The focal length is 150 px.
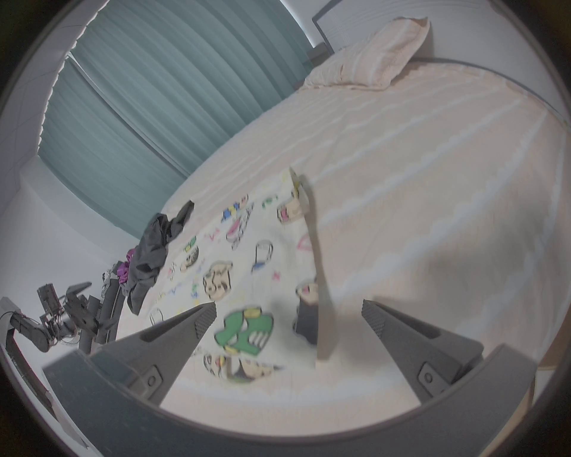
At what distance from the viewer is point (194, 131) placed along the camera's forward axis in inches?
46.79

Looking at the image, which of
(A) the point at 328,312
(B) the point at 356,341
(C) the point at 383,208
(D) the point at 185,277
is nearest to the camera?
(B) the point at 356,341

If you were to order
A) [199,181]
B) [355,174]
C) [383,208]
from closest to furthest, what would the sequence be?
[383,208]
[355,174]
[199,181]

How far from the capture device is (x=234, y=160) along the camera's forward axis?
534 millimetres

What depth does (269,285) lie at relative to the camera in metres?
0.132

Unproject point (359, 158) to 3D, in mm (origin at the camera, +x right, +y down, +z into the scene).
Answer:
(104, -98, 191)

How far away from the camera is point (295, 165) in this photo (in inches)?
10.59

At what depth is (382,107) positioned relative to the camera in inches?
9.04

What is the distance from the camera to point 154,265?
0.382 metres

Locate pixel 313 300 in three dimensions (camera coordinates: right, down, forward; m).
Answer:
(0.022, 0.056, 0.113)

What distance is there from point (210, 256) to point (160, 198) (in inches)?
80.79

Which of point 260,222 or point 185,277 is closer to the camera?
point 260,222

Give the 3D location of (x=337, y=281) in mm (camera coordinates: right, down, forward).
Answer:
(45, 45, 127)

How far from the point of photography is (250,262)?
0.156 meters

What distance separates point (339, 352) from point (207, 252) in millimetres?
200

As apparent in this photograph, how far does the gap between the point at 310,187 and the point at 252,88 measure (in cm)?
147.3

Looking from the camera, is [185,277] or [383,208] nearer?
[383,208]

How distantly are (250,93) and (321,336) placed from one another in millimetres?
1639

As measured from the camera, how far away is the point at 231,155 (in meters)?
0.634

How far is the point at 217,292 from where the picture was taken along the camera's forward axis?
0.152 metres

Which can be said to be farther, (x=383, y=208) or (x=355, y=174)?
(x=355, y=174)

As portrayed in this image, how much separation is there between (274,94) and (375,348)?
167.4 cm

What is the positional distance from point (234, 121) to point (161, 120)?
2.372ft
